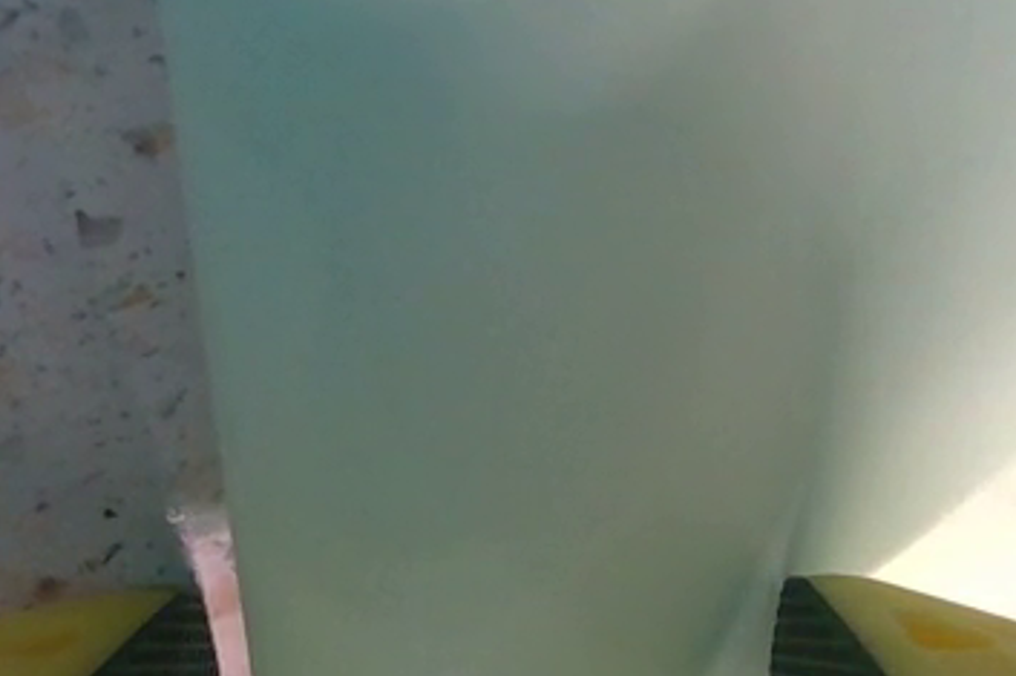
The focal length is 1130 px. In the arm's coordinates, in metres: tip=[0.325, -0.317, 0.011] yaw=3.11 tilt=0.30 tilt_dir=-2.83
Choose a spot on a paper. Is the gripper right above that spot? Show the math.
Paper: pixel (700, 102)
Spot straight below the gripper: (474, 602)
Gap right in the picture ≈ 0.018 m
Gap up in the picture ≈ 0.043 m
Picture right, in the arm's axes = (cos(yaw), sin(yaw)) = (cos(3.11), sin(3.11)) = (-1.000, 0.032)
Picture up, in the arm's axes = (-sin(yaw), cos(yaw)) = (-0.032, -1.000)
Move = gap right × picture right + gap up × picture up = 0.018 × (-1.000, 0.032) + 0.043 × (-0.032, -1.000) = (-0.019, -0.042) m
Goal = tip + move = (0.325, -0.317) + (-0.019, -0.042) = (0.306, -0.359) m
Length of the move = √((-0.019)² + (-0.042)²) = 0.046 m
Lined up (within 0.02 m)? 0.046 ≥ 0.02, so no
